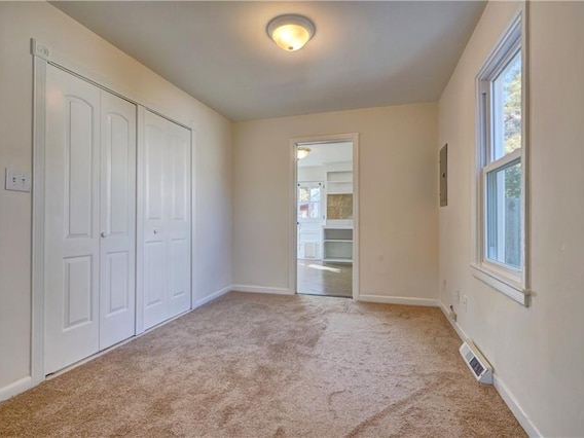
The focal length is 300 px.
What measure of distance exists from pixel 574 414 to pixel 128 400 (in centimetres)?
205

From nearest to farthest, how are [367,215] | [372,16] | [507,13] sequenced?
[507,13] < [372,16] < [367,215]

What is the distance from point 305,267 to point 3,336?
5111mm

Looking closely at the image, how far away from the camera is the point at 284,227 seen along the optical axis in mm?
4106

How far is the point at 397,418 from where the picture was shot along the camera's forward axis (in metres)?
1.52

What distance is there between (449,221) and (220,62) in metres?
2.64

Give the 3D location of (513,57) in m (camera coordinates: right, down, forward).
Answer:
(1.31, -0.96, 1.76)

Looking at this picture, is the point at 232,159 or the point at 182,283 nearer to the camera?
the point at 182,283

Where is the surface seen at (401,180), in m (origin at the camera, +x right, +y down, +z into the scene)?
(1.35, -0.47, 3.66)

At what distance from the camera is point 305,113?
13.0 feet

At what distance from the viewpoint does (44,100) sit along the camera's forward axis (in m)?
1.89

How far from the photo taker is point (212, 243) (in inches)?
152

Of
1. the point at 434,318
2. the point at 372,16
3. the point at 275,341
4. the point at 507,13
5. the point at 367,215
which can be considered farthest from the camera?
the point at 367,215

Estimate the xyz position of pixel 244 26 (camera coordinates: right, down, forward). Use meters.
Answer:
(-0.34, -1.37, 2.13)

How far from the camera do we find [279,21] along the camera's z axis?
205 centimetres

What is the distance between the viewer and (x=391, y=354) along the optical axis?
2251mm

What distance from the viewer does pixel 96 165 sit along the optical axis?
2.24m

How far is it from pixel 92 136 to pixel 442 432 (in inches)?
112

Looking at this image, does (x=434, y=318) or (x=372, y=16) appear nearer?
(x=372, y=16)

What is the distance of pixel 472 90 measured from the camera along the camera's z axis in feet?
7.33

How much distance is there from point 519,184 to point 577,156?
0.62 metres

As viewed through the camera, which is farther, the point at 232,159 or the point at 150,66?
the point at 232,159

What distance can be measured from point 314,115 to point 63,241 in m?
3.08
